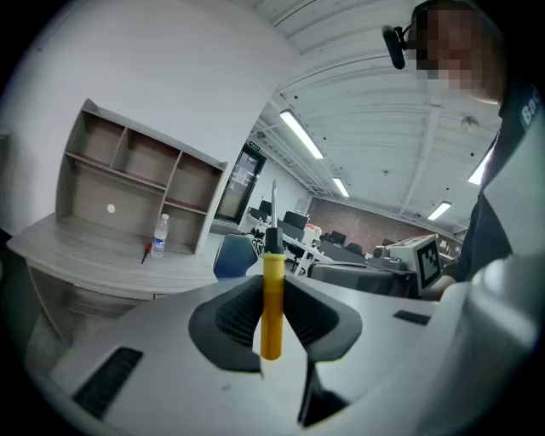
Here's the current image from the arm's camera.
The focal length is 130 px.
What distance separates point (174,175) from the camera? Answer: 61.7 cm.
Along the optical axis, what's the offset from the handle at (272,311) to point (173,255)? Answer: 49.5 cm.
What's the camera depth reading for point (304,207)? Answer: 533.7 cm.
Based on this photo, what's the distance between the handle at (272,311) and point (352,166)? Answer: 353.9 cm.
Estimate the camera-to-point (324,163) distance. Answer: 292.6 cm.
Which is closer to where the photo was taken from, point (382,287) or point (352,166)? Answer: Point (382,287).
